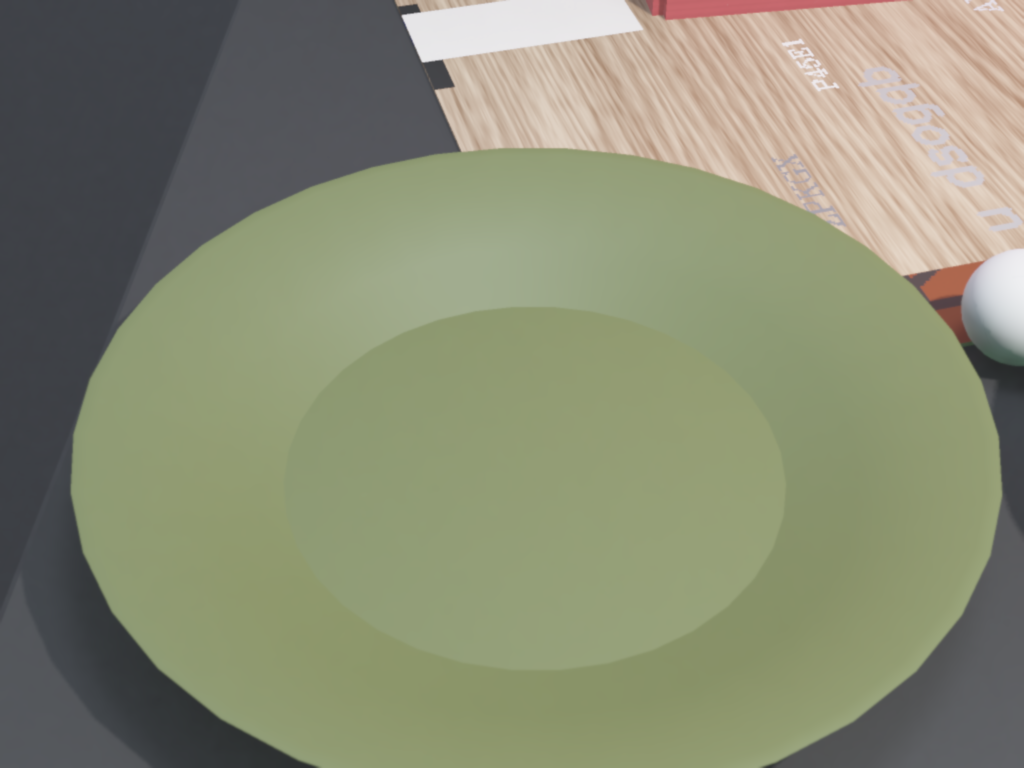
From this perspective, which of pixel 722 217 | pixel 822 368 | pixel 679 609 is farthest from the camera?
pixel 722 217

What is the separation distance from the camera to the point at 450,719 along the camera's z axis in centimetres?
28.3

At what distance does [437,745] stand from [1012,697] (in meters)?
0.113

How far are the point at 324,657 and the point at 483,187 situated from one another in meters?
0.141

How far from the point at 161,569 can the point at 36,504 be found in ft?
4.265

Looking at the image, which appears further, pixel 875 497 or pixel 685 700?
pixel 875 497

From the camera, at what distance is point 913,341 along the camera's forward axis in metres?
0.346

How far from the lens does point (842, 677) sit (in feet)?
0.921

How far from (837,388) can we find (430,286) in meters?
0.100

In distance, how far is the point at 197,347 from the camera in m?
0.351

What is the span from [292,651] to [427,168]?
0.144m

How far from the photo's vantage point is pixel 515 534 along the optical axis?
326mm

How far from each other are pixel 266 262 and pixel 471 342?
52 millimetres

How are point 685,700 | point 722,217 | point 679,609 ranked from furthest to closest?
point 722,217 → point 679,609 → point 685,700

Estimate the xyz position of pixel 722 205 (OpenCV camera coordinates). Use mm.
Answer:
(51, -43, 383)

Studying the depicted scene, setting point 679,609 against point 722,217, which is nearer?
point 679,609

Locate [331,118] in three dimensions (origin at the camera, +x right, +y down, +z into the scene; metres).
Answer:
(-0.051, -0.076, 0.449)

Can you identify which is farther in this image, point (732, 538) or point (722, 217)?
point (722, 217)

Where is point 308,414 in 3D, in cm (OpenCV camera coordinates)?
(-4.6, 0.7, 35.2)

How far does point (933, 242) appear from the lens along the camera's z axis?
0.404m

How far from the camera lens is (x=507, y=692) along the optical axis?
293 mm

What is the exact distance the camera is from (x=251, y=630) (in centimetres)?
29.6

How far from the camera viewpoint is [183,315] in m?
0.354
